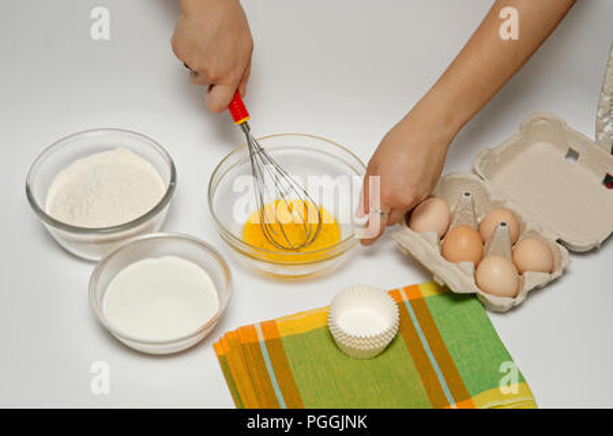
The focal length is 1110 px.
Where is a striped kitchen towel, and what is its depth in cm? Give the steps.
Location: (391, 378)
Opposite edges: (222, 364), (511, 359)
Apparent size = √((511 − 222)² + (364 − 359)²) = 289 px
Physical size ≈ 27.6 cm
Depth = focal length × physical size ÷ apparent size = 1110 × 27.6 ÷ 289 = 106.0 cm
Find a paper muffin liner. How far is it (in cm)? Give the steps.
Location: (363, 303)
Opposite edges: (363, 357), (364, 286)
Apparent size = √((364 − 363)² + (357 − 286)²) = 71 px
Physical size ≈ 6.9 cm
Depth = focal length × physical size ÷ apparent size = 1110 × 6.9 ÷ 71 = 107.9 cm
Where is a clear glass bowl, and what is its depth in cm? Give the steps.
Location: (304, 169)
Opposite edges: (214, 221), (361, 180)
Apparent size = √((361 − 214)² + (221 − 180)²) = 153 px
Physical size ≈ 16.7 cm
Depth = focal length × physical size ÷ apparent size = 1110 × 16.7 ÷ 153 = 121.2 cm
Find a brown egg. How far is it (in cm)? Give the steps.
Location: (497, 277)
Opposite edges: (480, 263), (516, 292)
Apparent size = √((516 − 480)² + (292 − 263)²) = 46 px
Physical size ≈ 4.5 cm
Depth = focal length × physical size ÷ apparent size = 1110 × 4.5 ÷ 46 = 108.6 cm
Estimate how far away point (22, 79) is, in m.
1.23
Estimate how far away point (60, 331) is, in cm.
108.9
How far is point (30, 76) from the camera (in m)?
1.23
